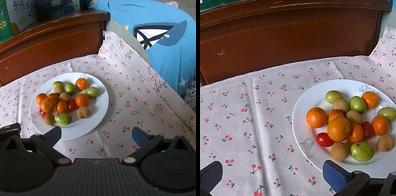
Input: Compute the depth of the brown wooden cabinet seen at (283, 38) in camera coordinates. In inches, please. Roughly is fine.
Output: The camera is 14 inches from the brown wooden cabinet seen at (283, 38).
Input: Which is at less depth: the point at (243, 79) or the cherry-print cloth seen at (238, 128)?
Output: The cherry-print cloth seen at (238, 128) is nearer the lens.
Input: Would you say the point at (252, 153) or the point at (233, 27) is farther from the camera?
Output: Farther: the point at (233, 27)
